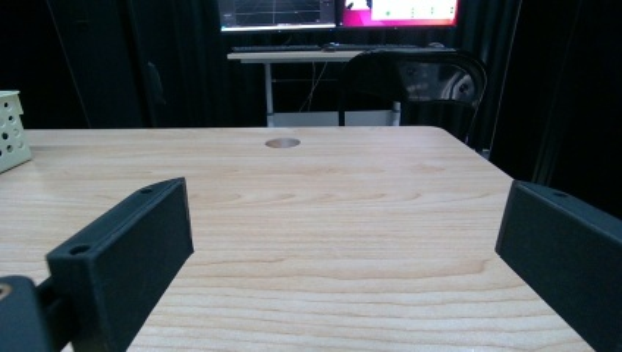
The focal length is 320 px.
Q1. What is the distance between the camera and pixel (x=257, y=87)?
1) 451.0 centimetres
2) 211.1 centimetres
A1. 2) 211.1 centimetres

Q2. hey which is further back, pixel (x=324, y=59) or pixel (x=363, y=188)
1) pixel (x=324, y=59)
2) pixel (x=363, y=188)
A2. 1) pixel (x=324, y=59)

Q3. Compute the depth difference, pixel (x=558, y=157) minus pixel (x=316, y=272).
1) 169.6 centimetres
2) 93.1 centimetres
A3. 2) 93.1 centimetres

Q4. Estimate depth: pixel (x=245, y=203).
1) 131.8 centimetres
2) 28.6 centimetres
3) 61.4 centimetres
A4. 2) 28.6 centimetres

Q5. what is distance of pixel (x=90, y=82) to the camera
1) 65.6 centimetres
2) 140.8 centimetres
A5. 2) 140.8 centimetres

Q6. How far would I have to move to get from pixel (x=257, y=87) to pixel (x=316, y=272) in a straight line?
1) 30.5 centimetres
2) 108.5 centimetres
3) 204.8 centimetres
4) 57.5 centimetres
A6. 3) 204.8 centimetres

